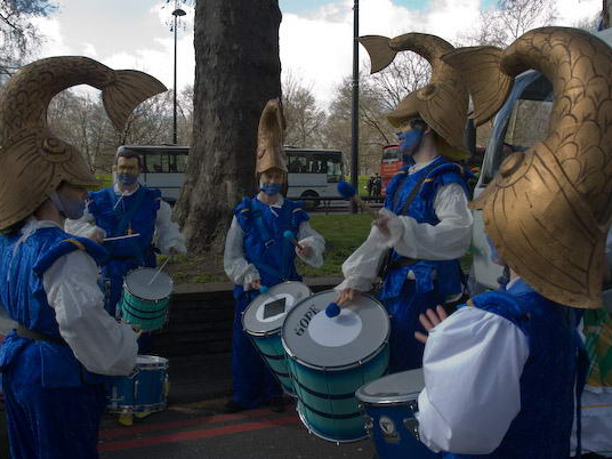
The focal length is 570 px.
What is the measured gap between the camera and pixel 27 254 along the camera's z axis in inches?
87.7

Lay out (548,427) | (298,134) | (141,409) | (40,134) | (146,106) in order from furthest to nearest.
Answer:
(298,134) > (146,106) > (141,409) > (40,134) > (548,427)

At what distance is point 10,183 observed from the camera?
7.65 ft

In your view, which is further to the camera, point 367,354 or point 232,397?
point 232,397

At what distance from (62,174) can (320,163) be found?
87.6 ft

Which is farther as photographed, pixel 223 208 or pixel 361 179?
pixel 361 179

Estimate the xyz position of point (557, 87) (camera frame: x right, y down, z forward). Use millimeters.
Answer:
(694, -392, 1594)

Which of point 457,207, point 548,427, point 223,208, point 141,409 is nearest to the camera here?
point 548,427

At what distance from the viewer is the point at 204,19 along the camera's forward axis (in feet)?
23.9

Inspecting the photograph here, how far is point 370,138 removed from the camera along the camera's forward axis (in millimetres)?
55949

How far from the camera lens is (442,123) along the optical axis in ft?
9.75

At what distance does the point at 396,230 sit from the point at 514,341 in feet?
4.15

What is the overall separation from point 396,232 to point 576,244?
1.29 meters

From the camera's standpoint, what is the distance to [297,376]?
112 inches

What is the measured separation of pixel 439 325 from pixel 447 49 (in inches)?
84.9

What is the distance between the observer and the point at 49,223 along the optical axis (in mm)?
2352

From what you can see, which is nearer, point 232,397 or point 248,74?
point 232,397

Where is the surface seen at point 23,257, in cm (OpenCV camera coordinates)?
(-112, 11, 224)

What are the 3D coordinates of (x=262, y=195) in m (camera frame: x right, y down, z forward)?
(-0.35, -0.26, 4.48)

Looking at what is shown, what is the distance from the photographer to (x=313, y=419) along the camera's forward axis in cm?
287

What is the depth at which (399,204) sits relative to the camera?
3115 mm

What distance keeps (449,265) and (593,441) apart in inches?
41.7

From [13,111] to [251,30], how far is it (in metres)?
5.20
